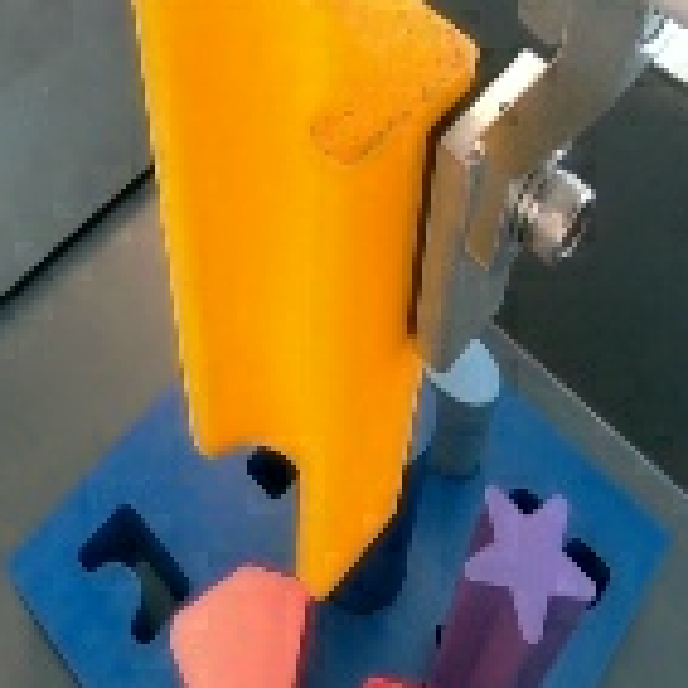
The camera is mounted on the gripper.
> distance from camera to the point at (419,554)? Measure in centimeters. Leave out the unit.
36.2
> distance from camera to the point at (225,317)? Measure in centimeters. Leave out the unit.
16.2
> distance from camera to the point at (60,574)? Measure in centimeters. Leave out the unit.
34.7
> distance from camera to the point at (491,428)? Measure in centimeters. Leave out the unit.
39.6
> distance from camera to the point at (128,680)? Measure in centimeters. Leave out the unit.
32.6
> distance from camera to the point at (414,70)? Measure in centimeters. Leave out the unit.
11.2
